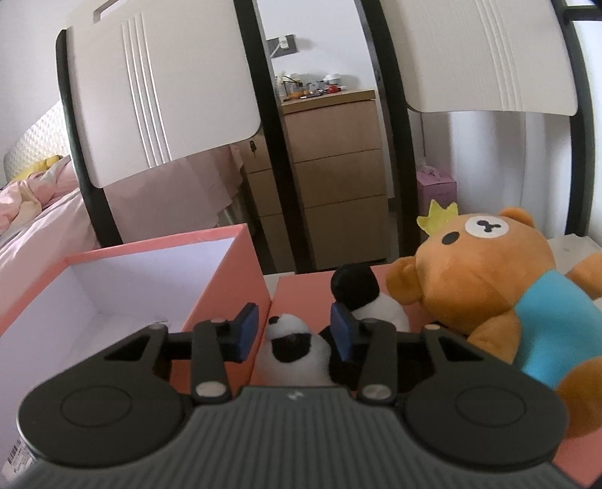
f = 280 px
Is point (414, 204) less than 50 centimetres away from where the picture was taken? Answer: Yep.
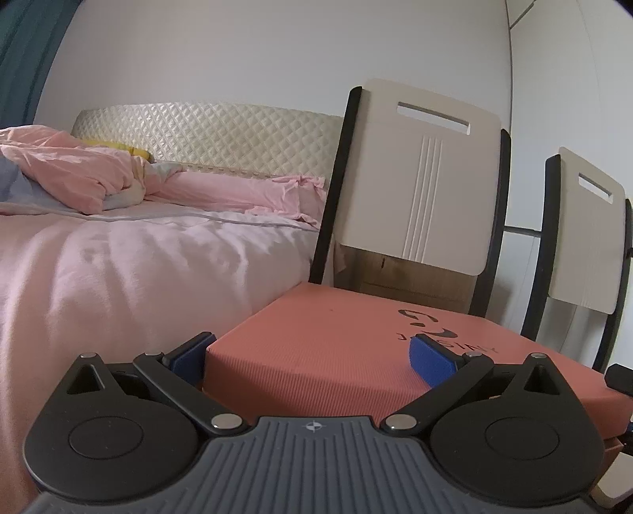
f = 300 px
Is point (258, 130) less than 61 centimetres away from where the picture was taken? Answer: Nope.
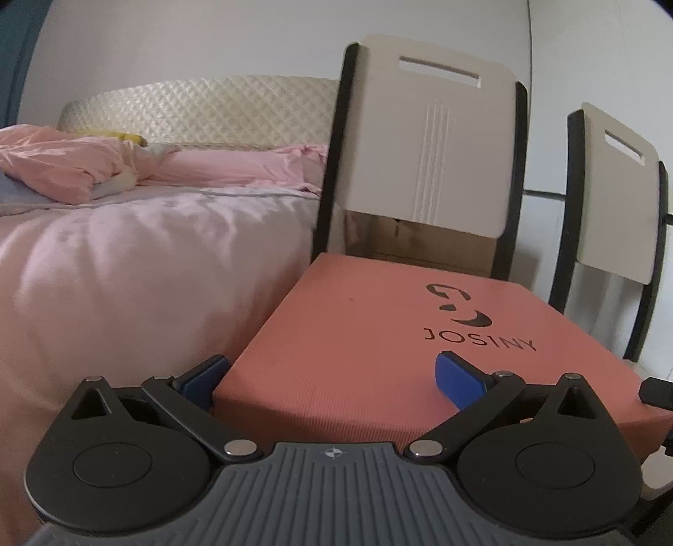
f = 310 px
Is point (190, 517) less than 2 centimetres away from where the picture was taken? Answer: Nope.
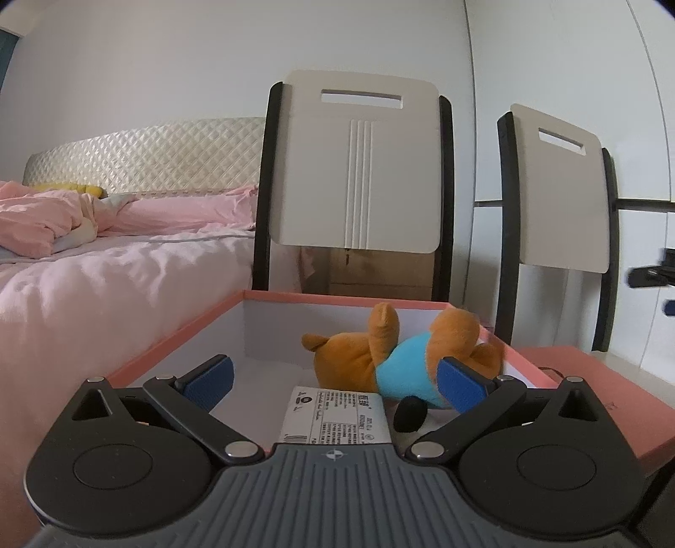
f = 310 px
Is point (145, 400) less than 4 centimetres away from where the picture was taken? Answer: Nope.
